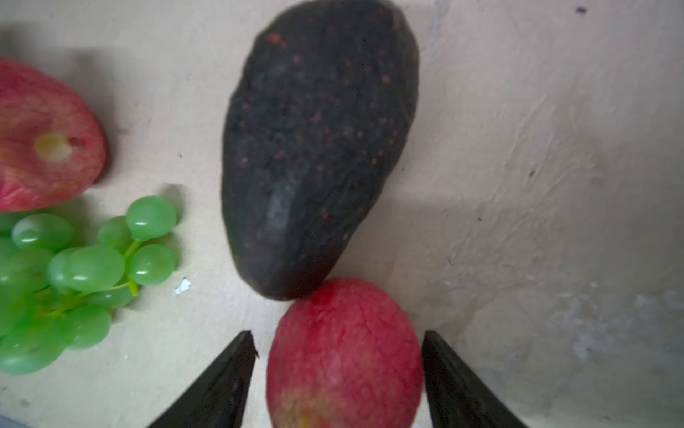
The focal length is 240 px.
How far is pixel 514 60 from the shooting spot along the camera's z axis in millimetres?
92

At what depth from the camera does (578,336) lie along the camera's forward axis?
0.097m

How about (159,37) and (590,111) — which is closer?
(590,111)

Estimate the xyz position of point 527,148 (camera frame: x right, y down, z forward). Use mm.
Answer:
(74, -23, 94)

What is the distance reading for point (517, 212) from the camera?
0.097 metres

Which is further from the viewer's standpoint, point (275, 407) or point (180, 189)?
point (180, 189)

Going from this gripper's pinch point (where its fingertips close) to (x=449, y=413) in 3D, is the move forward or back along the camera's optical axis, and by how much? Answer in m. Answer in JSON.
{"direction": "back", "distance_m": 0.017}

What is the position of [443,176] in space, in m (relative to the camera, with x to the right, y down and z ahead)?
(0.044, -0.014, 0.100)

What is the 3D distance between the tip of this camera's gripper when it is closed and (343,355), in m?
0.025

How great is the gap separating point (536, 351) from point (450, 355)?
52 mm

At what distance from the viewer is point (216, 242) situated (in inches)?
4.80

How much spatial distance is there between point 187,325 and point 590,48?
0.693 ft

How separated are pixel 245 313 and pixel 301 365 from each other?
0.061 meters

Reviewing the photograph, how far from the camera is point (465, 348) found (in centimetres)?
10.5

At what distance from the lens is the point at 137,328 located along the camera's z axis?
0.135m

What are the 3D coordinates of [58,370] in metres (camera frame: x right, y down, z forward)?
(-0.173, 0.092, 0.148)

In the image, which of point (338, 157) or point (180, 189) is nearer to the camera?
point (338, 157)

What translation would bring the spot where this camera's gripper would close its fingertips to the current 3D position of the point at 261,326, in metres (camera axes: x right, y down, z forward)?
(-0.038, 0.004, 0.027)

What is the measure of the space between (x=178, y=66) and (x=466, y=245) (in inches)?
6.05

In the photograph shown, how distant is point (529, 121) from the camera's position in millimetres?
93

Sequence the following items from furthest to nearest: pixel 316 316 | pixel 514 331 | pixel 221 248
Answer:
pixel 221 248, pixel 514 331, pixel 316 316

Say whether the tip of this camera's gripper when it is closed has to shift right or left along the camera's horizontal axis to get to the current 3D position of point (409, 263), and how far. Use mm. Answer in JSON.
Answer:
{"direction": "right", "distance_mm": 33}

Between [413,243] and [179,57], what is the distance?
0.137m

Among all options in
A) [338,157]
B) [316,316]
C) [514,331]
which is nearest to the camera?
[338,157]

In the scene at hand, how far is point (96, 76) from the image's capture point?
0.125m

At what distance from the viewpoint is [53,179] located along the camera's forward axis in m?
0.103

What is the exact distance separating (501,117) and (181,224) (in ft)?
0.504
